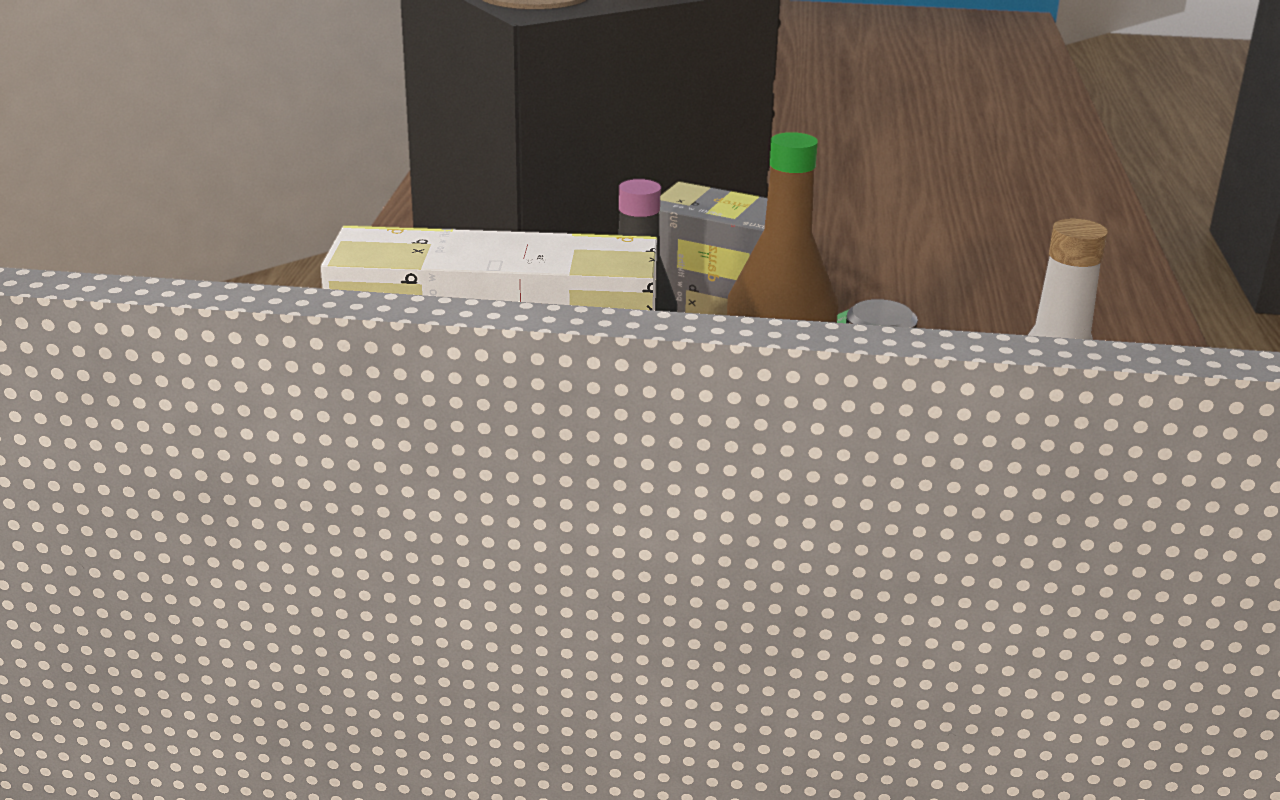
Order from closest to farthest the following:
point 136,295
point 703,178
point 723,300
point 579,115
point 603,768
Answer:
point 136,295 → point 603,768 → point 723,300 → point 579,115 → point 703,178

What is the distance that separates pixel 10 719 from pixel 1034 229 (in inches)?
51.48

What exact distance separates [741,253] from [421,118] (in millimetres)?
441

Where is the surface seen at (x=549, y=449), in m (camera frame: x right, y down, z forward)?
(-0.028, 0.016, 0.478)

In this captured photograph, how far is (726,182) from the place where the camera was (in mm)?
1461

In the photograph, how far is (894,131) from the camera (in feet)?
6.30

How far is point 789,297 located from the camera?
100.8cm

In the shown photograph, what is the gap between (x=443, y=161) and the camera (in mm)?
1470

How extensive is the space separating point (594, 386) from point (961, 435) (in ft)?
0.37

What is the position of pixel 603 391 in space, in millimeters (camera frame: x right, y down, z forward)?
(-11, -3, 466)

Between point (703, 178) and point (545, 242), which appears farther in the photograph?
point (703, 178)

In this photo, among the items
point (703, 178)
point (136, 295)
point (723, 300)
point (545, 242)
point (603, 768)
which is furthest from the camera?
point (703, 178)

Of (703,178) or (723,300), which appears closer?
(723,300)

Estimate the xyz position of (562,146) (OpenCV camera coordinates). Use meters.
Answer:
(-0.069, -0.224, 1.345)

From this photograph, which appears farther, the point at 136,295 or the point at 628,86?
the point at 628,86

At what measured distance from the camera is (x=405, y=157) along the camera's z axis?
11.754ft

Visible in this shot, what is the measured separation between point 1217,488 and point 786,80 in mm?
1707

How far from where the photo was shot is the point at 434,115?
4.794 ft

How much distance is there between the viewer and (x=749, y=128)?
144.8 centimetres

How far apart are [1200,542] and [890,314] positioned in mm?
688

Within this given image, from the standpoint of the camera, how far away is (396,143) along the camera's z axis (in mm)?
3551

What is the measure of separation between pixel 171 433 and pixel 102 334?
39mm

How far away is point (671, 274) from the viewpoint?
1241 millimetres
